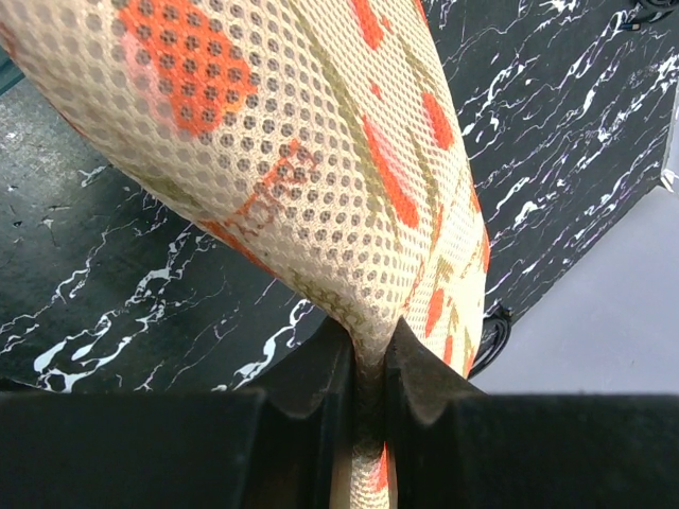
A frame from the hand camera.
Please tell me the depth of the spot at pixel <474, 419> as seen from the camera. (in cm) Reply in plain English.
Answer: I'd say 3.2 cm.
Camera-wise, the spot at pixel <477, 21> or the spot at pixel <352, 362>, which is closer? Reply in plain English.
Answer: The spot at pixel <352, 362> sits closer.
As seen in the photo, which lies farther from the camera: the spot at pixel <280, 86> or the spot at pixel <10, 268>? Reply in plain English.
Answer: The farther one is the spot at pixel <10, 268>.
